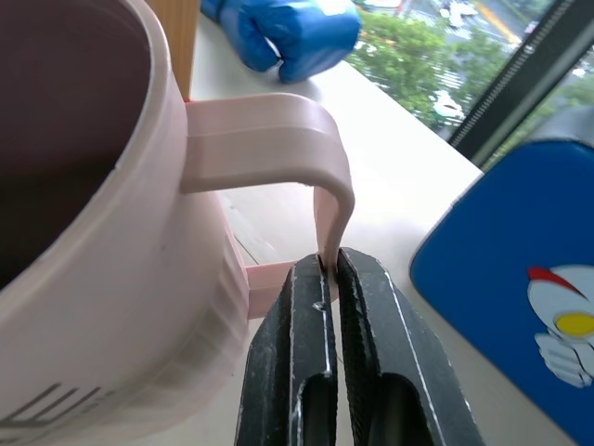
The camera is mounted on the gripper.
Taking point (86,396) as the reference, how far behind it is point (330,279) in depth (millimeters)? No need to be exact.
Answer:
22 millimeters
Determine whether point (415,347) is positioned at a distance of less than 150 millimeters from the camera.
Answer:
yes
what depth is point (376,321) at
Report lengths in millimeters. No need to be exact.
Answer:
66 millimeters
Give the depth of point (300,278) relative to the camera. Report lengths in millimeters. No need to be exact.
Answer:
80 millimeters
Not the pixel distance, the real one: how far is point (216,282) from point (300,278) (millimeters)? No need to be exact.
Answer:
31 millimeters
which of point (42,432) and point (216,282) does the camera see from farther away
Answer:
point (216,282)
